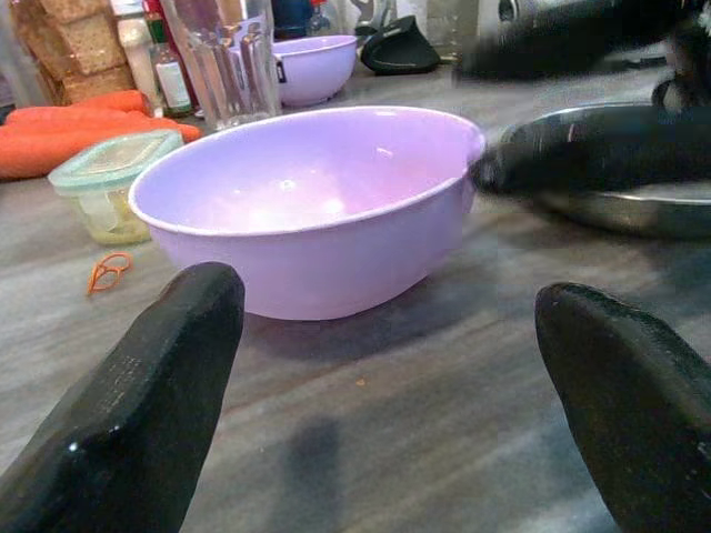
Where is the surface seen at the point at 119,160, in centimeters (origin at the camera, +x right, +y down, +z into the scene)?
(-14.6, -6.4, 27.1)

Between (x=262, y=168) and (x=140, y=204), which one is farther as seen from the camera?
(x=262, y=168)

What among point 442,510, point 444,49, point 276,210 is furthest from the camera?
point 444,49

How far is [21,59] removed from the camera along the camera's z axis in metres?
0.513

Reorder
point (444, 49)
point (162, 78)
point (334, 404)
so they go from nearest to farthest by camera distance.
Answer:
point (334, 404) < point (162, 78) < point (444, 49)

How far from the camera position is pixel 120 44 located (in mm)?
526

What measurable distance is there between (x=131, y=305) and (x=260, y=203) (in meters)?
0.079

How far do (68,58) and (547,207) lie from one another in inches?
21.41

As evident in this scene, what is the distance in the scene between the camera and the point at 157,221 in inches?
5.44

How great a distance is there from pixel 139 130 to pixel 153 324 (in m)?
0.404

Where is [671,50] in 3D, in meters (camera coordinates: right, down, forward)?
(0.111, -0.077, 0.160)

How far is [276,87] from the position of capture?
0.362 meters

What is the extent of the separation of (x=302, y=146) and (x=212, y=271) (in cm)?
16.6

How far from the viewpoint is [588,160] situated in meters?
0.123

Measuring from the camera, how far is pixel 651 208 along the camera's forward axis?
185 millimetres

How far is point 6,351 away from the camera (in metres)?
0.195

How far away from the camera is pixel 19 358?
19.0 centimetres

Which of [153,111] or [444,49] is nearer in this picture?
[153,111]

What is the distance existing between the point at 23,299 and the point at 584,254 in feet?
0.908

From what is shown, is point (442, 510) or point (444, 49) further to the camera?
point (444, 49)

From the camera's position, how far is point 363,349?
0.552 feet

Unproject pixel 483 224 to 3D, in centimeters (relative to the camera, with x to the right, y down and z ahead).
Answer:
(6.4, -2.1, 23.4)

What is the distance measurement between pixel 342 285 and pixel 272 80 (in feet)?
0.881
